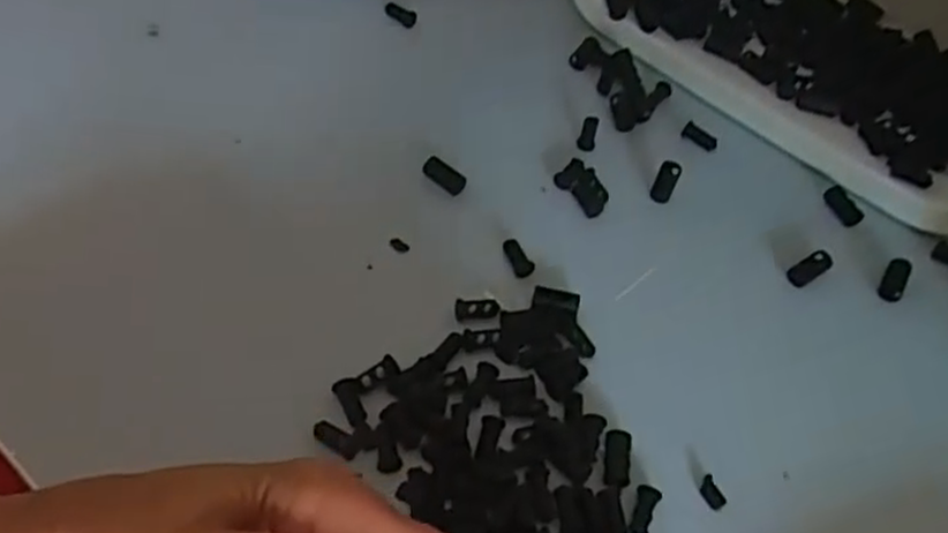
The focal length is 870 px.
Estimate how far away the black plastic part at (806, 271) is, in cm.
35.4
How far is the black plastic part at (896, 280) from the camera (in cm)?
35.4
